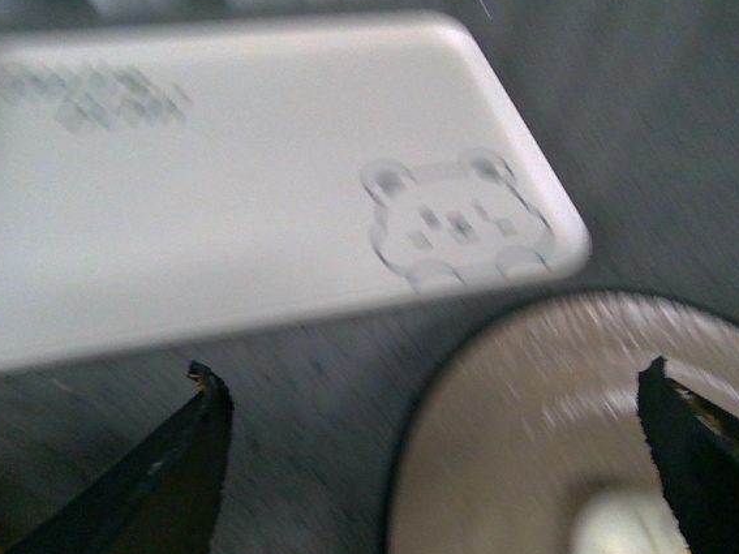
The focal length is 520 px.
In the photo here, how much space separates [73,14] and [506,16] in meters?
0.372

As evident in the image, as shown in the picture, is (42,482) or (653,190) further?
(653,190)

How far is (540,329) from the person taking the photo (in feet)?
0.735

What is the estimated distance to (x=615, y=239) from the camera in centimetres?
32.7

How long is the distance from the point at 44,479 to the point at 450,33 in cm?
42.4

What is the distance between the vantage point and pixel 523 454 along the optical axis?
0.707 feet

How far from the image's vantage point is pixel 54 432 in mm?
223

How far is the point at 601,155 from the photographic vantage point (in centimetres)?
37.7

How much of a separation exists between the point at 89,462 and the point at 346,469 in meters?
0.108

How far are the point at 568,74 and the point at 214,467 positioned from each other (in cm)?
45.0

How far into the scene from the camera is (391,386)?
10.10 inches

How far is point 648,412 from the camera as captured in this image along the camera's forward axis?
92 millimetres

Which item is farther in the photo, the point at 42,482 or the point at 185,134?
the point at 185,134

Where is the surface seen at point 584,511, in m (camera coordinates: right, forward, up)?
(0.090, 0.213, -0.098)

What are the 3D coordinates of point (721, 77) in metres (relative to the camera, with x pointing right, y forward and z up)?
(0.316, 0.459, 0.179)

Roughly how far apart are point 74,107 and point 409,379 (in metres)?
0.296

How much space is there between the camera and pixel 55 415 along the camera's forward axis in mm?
228

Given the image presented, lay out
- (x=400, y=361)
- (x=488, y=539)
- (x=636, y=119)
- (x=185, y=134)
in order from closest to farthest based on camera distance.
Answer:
(x=488, y=539) < (x=400, y=361) < (x=185, y=134) < (x=636, y=119)

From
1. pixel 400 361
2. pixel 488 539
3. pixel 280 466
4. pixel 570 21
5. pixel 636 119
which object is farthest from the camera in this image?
pixel 570 21

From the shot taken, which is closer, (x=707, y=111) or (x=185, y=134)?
(x=185, y=134)

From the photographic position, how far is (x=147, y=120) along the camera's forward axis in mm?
358

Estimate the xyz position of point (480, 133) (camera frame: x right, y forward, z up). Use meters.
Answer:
(0.080, 0.377, 0.104)

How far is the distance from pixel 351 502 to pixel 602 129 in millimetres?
330
